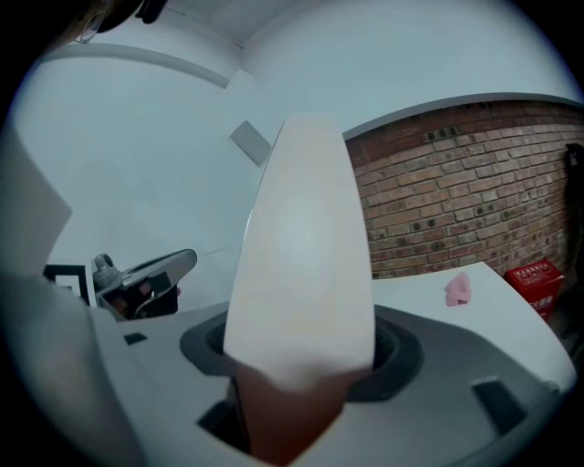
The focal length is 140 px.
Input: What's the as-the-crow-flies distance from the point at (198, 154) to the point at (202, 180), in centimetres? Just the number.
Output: 12.6
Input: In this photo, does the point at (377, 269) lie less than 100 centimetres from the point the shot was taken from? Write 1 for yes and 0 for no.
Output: 1
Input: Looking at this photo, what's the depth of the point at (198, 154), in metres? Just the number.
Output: 0.470
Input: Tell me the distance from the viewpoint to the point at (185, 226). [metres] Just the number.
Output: 0.404
